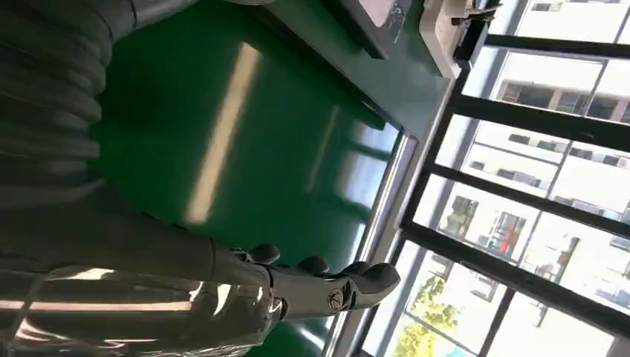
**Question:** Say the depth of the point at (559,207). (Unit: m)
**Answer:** I'd estimate 2.230 m.

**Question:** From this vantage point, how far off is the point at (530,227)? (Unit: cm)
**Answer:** About 229.7 cm from the camera.

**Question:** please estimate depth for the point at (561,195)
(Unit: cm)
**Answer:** The point at (561,195) sits about 225.2 cm away.

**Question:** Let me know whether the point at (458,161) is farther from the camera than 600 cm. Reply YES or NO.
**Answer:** NO

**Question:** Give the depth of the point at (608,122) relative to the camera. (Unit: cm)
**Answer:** Looks like 206.5 cm.

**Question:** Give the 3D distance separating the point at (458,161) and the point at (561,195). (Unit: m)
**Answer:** That's roughly 0.721 m.

